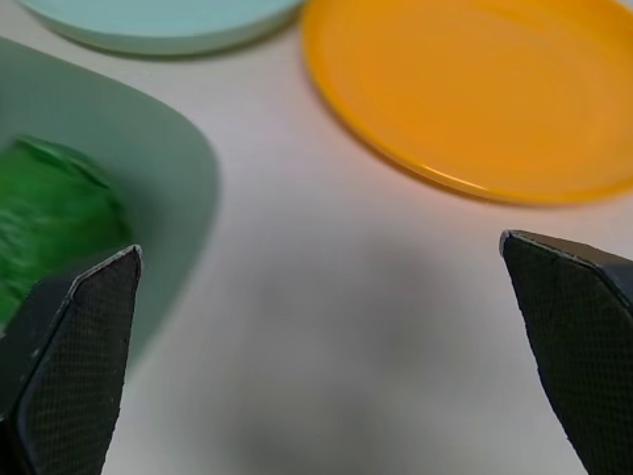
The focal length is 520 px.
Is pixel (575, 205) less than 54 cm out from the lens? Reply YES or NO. YES
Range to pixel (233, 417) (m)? About 0.163 m from the camera.
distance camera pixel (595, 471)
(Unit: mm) I'd say 79 mm.
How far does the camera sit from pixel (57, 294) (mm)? Pixel (57, 294) sits about 70 mm away.
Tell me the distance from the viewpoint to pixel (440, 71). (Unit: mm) Close to 278 mm.
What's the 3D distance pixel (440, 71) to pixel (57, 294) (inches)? Somewhere around 9.9 in.
